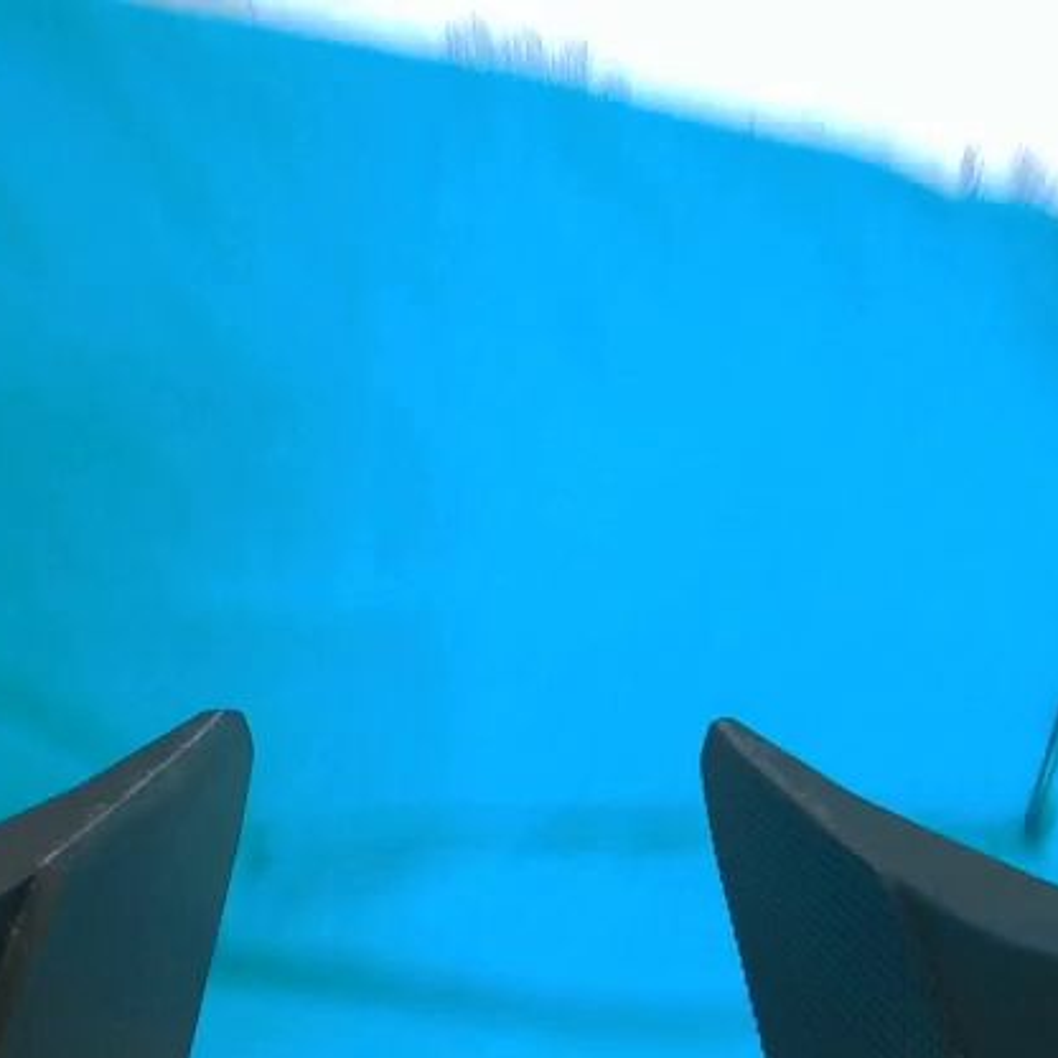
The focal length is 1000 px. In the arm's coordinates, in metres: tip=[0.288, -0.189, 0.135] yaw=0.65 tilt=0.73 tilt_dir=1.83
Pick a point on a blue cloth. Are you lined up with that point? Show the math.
Blue cloth: at (481, 431)
Going straight down, the gripper lands at: (323, 599)
Error right in the image ~ 0.042 m
Error up in the image ~ 0.042 m
Image right, in the arm's axes = (cos(yaw), sin(yaw)) = (cos(0.65), sin(0.65)) = (0.796, 0.605)
Image up, in the arm's axes = (-sin(yaw), cos(yaw)) = (-0.605, 0.796)
Move = error right * image right + error up * image up = 0.042 * (0.796, 0.605) + 0.042 * (-0.605, 0.796) = (0.008, 0.059) m
Target = tip + move = (0.288, -0.189) + (0.008, 0.059) = (0.296, -0.130) m
Length of the move = sqrt(0.008**2 + 0.059**2) = 0.060 m
Lined up (within 0.02 m)? 0.060 >= 0.02, so no
